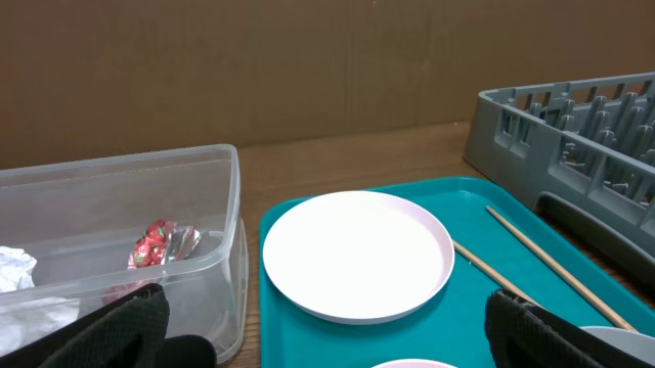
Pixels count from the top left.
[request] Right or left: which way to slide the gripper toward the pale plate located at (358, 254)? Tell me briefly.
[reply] The pale plate located at (358, 254)? right.
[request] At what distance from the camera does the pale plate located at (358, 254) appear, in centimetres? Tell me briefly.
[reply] 34.1 centimeters.
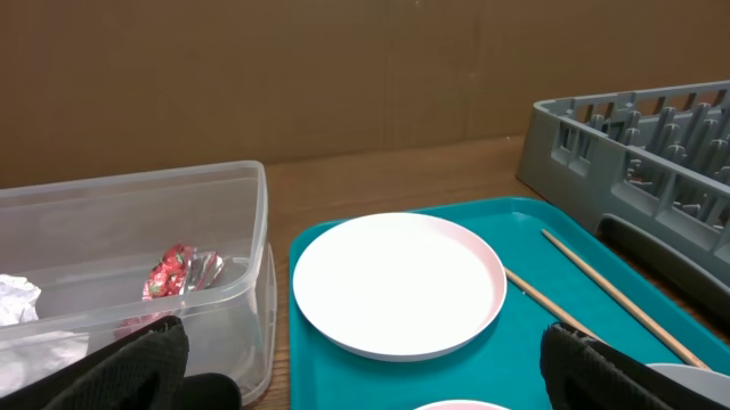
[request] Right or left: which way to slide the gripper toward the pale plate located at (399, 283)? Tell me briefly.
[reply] The pale plate located at (399, 283)? right.
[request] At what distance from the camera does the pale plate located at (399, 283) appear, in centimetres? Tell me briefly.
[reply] 34.1 centimeters.
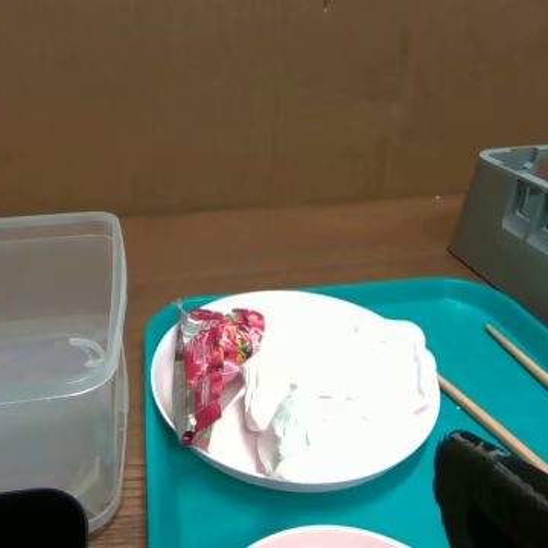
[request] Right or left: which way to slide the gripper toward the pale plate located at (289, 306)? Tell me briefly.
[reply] The pale plate located at (289, 306)? right.
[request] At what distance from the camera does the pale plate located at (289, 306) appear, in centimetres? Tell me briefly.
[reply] 39.8 centimeters.
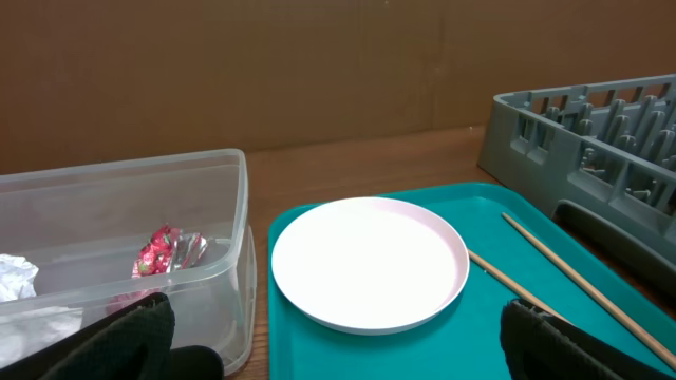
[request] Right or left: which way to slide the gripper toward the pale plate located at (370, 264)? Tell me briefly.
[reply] The pale plate located at (370, 264)? right.
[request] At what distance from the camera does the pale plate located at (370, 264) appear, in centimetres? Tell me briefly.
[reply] 33.8 centimeters.
